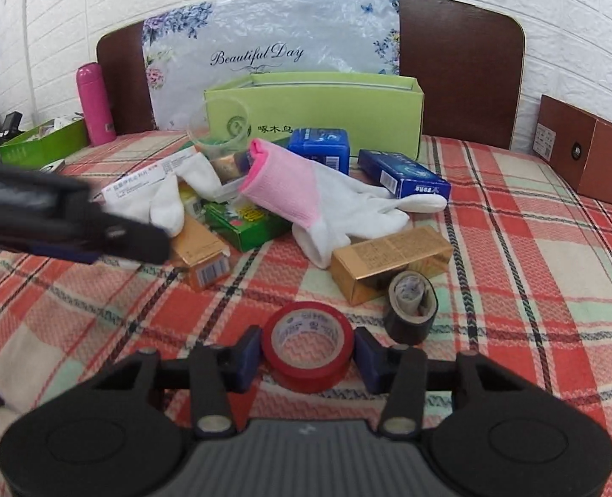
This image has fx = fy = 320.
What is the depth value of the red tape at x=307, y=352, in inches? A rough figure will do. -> Somewhere near 6 inches.
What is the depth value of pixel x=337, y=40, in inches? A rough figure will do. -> Somewhere near 17 inches.
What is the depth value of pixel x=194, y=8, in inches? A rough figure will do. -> Somewhere near 17 inches.
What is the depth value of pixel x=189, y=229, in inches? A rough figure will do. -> Somewhere near 9 inches.
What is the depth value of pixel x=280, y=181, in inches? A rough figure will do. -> Somewhere near 8 inches.
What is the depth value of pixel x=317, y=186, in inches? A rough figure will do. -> Somewhere near 9 inches.
